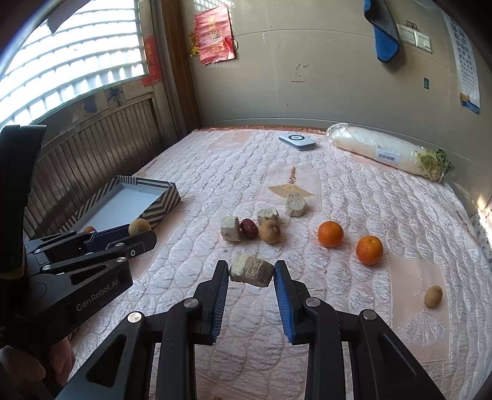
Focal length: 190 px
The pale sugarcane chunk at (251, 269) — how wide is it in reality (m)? The true width of the pale sugarcane chunk at (251, 269) is 0.017 meters.
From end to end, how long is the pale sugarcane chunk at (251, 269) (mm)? Judging from the image, the pale sugarcane chunk at (251, 269) is about 26 millimeters long.
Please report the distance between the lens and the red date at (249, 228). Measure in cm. Along the camera's viewing axis, the red date at (249, 228) is 23.4 centimeters out.
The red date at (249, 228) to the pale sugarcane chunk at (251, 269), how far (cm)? distance from the red date at (249, 228) to the pale sugarcane chunk at (251, 269) is roughly 12.8 centimeters
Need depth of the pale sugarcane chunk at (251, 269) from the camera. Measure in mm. The pale sugarcane chunk at (251, 269) is at a depth of 107 millimeters.
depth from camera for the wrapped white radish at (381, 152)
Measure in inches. The wrapped white radish at (381, 152) sits 12.6 inches from the camera.
